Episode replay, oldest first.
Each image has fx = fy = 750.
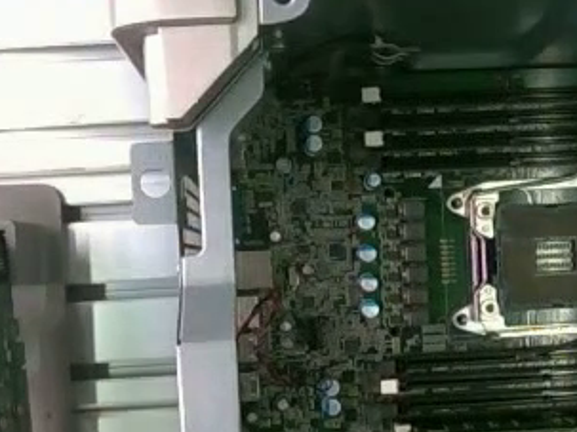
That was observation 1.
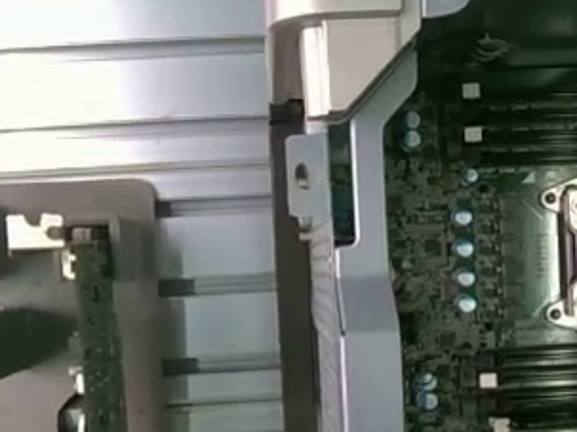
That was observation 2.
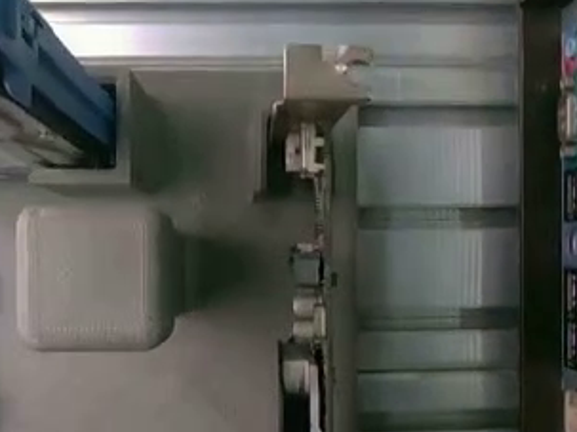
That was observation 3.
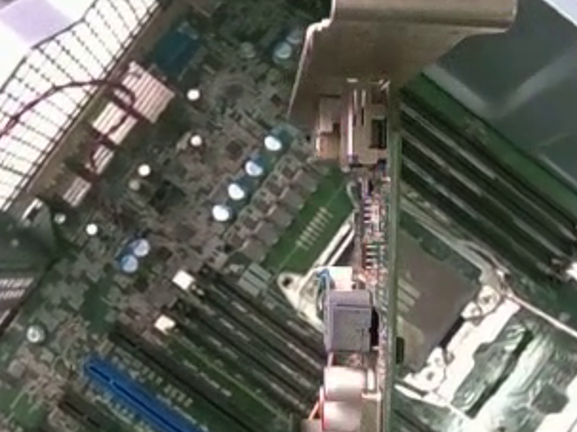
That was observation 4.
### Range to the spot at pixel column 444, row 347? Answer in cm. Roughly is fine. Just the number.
36

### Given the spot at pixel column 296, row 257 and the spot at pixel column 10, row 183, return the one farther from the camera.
spot at pixel column 296, row 257

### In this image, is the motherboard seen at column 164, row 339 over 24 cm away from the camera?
Yes.

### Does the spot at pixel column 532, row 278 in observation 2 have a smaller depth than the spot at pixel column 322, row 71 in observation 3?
No.

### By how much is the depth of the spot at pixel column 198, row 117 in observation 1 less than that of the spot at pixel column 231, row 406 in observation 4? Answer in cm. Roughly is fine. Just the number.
12

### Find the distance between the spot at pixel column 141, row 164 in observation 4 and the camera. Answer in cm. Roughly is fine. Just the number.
36

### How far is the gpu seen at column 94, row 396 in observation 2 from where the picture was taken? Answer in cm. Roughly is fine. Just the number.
30

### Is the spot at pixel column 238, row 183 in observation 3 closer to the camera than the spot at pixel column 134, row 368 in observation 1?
Yes.

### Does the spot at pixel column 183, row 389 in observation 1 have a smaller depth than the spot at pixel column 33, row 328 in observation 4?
Yes.

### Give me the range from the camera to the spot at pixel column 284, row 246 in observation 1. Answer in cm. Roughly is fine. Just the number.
36

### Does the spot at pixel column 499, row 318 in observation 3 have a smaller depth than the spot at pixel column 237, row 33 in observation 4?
Yes.

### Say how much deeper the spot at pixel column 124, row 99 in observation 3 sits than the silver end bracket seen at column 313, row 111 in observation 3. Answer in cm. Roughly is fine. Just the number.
6

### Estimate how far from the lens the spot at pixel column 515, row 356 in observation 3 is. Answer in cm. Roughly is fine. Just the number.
29

